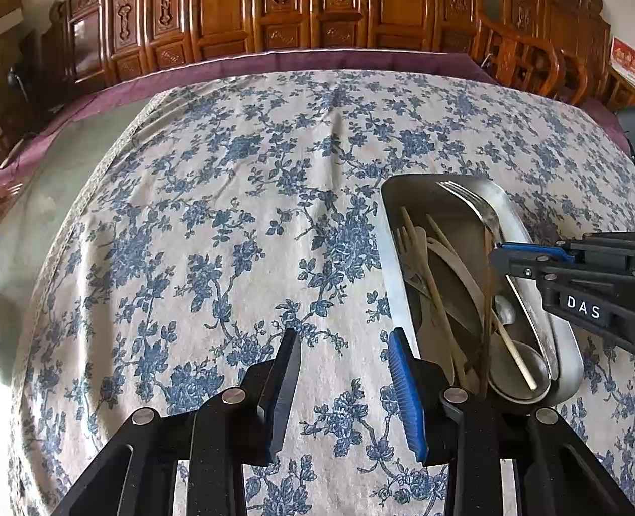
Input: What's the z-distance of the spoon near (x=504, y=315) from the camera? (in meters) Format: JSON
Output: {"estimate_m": 0.219}
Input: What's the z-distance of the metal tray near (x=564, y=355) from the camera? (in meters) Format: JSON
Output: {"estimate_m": 0.163}
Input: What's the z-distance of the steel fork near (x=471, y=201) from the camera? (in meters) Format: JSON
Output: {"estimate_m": 0.268}
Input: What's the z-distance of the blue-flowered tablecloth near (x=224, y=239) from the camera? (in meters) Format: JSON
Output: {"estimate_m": 0.290}
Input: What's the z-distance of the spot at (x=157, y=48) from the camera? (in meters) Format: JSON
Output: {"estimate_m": 0.960}
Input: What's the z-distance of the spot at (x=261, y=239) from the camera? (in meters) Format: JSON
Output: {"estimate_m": 0.289}
